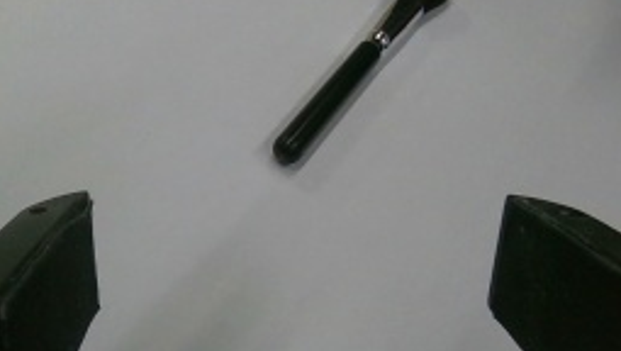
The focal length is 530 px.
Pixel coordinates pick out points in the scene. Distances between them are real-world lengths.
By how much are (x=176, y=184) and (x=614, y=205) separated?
0.611 feet

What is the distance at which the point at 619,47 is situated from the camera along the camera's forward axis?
31.2cm

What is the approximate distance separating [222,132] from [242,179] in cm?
2.2

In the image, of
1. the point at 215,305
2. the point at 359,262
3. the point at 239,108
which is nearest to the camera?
the point at 215,305

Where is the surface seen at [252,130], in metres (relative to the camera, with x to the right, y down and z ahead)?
(-0.024, -0.018, 0.212)

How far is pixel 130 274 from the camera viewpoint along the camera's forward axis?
16.3cm

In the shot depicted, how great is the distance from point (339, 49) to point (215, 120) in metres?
0.076

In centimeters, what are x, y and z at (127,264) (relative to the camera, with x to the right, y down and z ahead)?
(-6.0, 2.9, 16.5)

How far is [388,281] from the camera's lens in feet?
0.623

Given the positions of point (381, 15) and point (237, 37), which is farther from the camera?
point (381, 15)

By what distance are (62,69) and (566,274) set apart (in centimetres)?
19.1

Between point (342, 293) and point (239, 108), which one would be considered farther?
point (239, 108)

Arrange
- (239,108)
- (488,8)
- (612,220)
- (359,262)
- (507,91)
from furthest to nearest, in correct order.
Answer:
(488,8) → (507,91) → (612,220) → (239,108) → (359,262)

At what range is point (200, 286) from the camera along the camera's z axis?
0.168 m

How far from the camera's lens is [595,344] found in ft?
0.252

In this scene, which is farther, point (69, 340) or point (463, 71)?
point (463, 71)

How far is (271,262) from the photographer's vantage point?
0.594 ft

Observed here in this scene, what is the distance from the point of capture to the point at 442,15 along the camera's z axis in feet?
0.946

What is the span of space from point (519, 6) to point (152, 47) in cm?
20.4

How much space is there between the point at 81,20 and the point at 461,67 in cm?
17.6

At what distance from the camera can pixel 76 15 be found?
0.726ft

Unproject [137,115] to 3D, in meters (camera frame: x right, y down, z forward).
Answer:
(-0.067, -0.023, 0.200)

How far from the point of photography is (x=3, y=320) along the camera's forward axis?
0.061 meters
